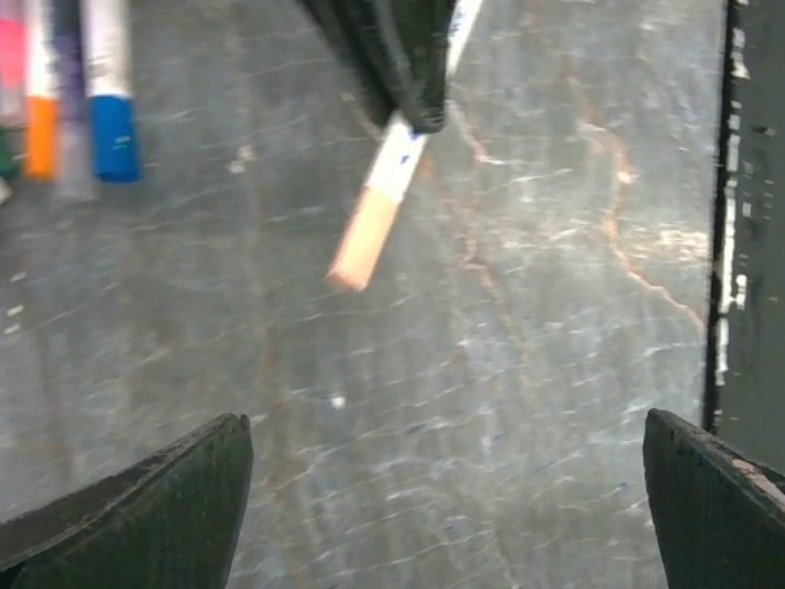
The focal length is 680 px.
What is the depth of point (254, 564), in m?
0.27
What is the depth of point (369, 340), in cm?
28.3
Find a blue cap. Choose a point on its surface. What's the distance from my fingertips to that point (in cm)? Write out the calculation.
Where the fingertips would meet: pixel (445, 429), depth ≈ 14.9 cm
Blue cap: pixel (111, 108), depth ≈ 26.0 cm
Forward = object depth − fingertip depth = 26.0 − 14.9 = 11.1 cm
Right of the fingertips ≈ -13.2 cm
Down from the fingertips ≈ -11.1 cm
Straight-line distance = √(forward² + right² + down²) = √(11.1² + (-13.2)² + (-11.1)²) = 20.5 cm
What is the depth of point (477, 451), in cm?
28.7
